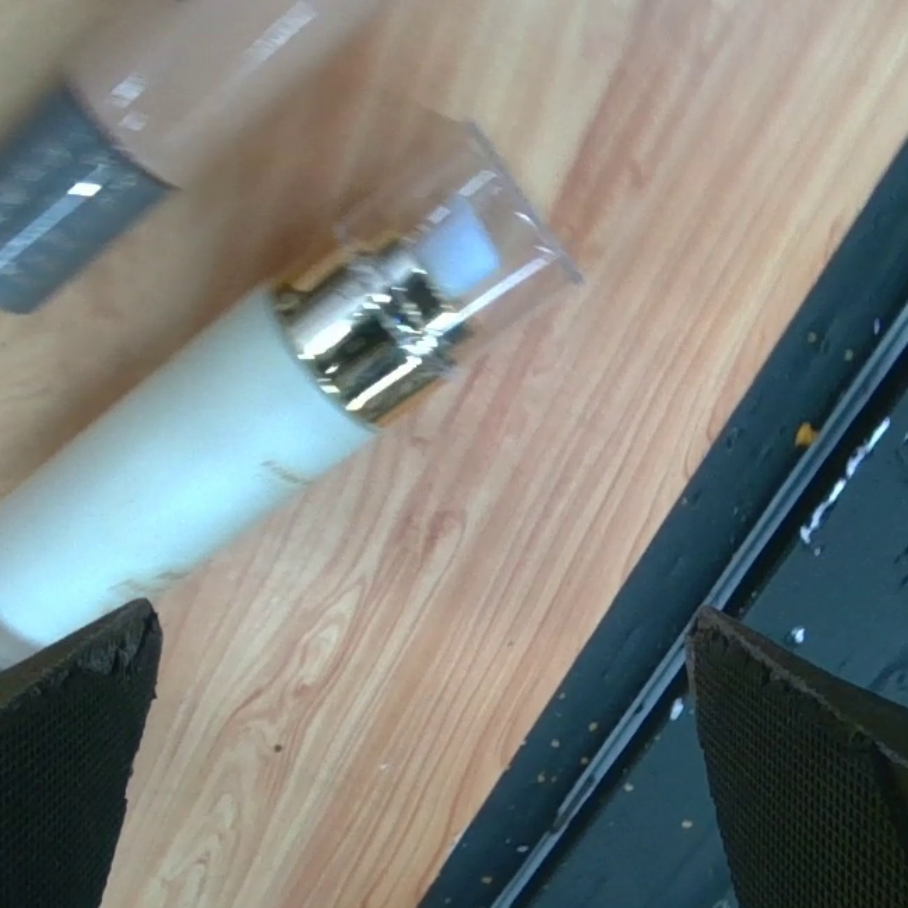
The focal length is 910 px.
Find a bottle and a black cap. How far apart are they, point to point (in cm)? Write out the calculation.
Bottle: pixel (310, 365), depth: about 18.9 cm
Black cap: pixel (56, 193), depth: about 17.8 cm
Offset in the image plane: about 5.9 cm
Depth offset = 18.9 - 17.8 = 1.1 cm
Total distance = sqrt(offset in the image plane^2 + depth offset^2) = sqrt(5.9^2 + 1.1^2) = 6.0 cm
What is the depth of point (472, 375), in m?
0.233
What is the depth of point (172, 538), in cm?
20.7
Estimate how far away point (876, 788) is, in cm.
8.9
